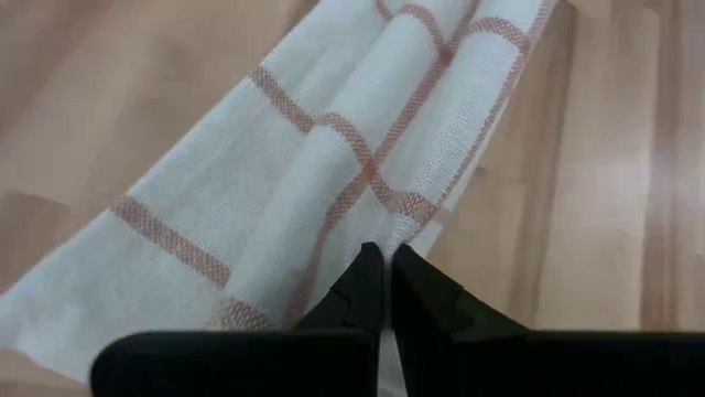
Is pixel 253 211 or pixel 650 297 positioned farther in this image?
pixel 650 297

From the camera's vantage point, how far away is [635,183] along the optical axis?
20.0cm

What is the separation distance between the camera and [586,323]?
0.176 meters

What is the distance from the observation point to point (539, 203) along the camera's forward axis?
17.7 centimetres

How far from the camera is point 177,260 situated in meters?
0.118

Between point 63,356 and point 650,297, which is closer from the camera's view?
point 63,356

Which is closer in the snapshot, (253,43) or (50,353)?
(50,353)

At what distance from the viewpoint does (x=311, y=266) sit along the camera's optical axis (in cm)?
11.6

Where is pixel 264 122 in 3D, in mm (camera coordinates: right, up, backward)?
(-33, 29, -129)

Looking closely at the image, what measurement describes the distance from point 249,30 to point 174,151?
0.060m

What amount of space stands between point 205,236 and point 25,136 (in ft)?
0.218

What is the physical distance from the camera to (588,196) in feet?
0.616

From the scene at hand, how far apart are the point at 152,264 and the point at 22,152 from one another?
55 millimetres

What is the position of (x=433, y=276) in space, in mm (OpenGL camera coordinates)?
(18, -17, -83)

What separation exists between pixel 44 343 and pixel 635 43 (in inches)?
12.68

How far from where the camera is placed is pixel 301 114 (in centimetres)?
13.1

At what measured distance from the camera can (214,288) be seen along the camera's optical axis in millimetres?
119

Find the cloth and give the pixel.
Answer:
(380, 225)
